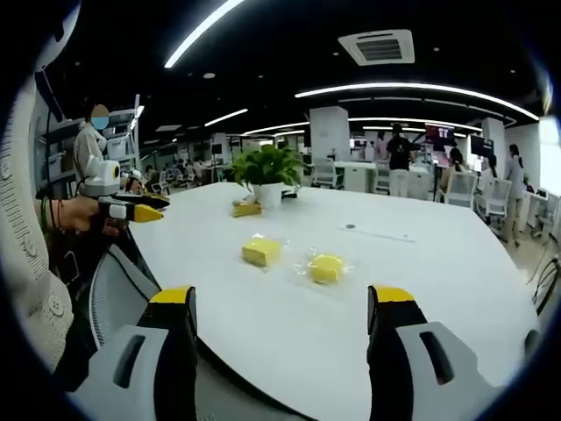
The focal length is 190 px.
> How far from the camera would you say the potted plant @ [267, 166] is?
about 83.7 centimetres
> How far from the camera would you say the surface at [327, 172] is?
about 344.8 centimetres
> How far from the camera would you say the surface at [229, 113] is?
about 510.0 centimetres
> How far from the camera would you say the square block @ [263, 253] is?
about 45.4 centimetres
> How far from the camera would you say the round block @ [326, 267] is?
about 38.0 centimetres
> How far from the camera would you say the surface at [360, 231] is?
about 61.0 centimetres
